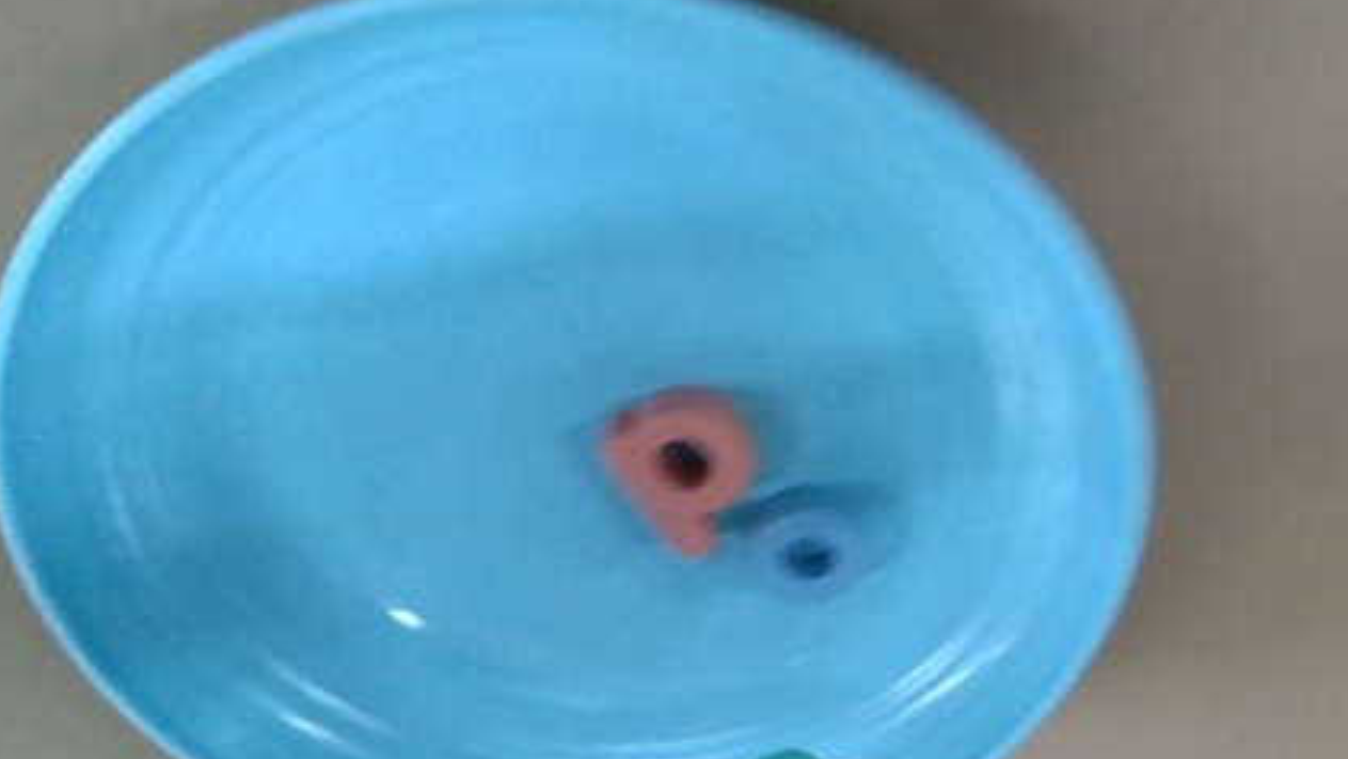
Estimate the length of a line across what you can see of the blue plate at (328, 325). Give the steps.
Actual size ≈ 19.3 cm
Edge pixels: (10, 548), (1112, 296)
Size in the image = sqrt((1112 - 10)^2 + (548 - 296)^2) = 1130 px
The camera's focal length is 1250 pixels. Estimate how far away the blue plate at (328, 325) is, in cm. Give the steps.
Distance from the camera = focal length * actual size / size in the image = 1250 * 19.3 / 1130 = 21.3 cm
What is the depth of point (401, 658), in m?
0.26
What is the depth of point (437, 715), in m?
0.27
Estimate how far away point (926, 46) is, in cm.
21.1
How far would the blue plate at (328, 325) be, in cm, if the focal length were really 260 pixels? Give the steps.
Distance from the camera = focal length * actual size / size in the image = 260 * 19.3 / 1130 = 4.4 cm
